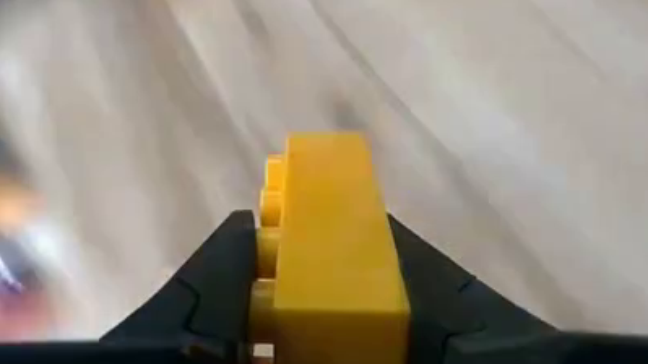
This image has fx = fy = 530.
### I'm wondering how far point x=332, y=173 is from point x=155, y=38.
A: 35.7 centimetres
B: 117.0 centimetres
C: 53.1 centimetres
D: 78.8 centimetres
A

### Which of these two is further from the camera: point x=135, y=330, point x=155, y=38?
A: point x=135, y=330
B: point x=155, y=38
B

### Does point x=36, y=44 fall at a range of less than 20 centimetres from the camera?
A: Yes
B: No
B

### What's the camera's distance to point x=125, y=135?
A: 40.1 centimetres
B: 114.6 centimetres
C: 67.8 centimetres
A

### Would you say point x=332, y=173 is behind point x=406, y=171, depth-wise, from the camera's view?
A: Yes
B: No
B

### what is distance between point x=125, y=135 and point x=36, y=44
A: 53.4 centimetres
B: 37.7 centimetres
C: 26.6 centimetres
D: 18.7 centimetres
D

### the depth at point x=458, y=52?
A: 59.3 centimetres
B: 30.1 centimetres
B

